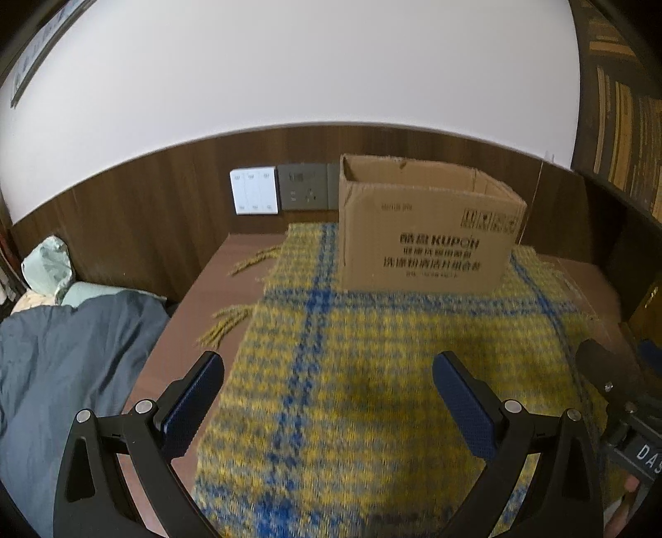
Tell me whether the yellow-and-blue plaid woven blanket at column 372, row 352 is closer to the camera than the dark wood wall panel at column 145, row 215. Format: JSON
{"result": true}
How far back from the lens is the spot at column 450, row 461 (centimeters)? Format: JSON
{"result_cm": 16.6}
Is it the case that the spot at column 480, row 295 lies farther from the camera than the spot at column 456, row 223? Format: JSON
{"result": true}
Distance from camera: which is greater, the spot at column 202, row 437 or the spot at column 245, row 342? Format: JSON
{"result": "spot at column 245, row 342"}
